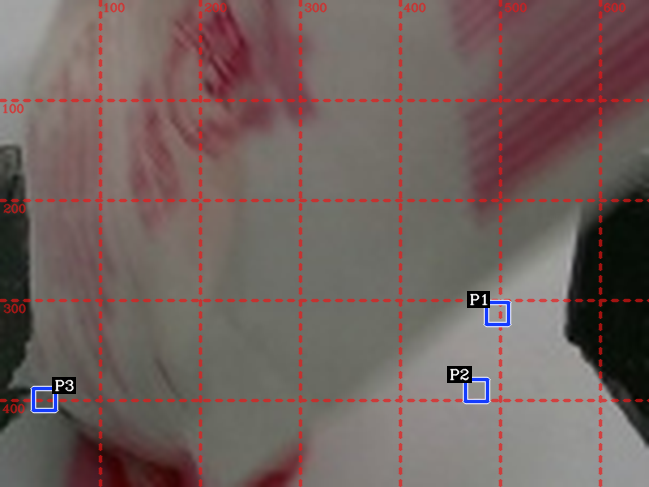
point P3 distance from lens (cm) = 19.2
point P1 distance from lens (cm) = 22.1
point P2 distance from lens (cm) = 20.8
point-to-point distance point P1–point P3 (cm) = 10.3
